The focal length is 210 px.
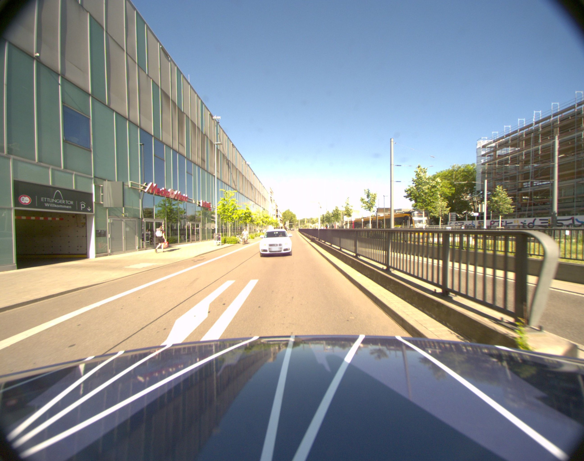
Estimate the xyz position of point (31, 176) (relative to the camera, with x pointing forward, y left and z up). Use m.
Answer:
(8.86, 11.31, 2.42)

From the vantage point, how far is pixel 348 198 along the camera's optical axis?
3459 centimetres

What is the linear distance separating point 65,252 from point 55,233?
3.96 feet

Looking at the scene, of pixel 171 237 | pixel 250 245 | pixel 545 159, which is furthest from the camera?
pixel 545 159

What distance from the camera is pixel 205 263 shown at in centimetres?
1129

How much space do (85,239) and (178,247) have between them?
662cm

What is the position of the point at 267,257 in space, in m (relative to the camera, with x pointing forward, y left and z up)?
(12.85, 1.64, -1.53)

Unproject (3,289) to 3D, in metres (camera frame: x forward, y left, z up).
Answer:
(6.33, 8.93, -1.74)

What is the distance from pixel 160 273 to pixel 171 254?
5983 mm

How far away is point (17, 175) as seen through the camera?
8.43 metres

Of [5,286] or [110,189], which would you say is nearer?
[5,286]

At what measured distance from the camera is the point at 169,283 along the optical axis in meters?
7.09

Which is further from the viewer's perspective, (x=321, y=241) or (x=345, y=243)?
(x=321, y=241)

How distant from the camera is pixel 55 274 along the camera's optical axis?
8.27 metres

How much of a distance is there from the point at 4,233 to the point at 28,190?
1948 millimetres

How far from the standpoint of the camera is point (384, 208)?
23386 mm

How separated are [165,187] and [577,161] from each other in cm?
5927

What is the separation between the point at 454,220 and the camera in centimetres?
5751

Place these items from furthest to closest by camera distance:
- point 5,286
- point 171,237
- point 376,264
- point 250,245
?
point 171,237, point 250,245, point 5,286, point 376,264

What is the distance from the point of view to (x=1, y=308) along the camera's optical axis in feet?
16.1

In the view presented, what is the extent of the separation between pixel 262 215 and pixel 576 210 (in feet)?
171

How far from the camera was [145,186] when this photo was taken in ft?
52.1

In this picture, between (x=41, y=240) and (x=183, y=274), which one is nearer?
(x=183, y=274)
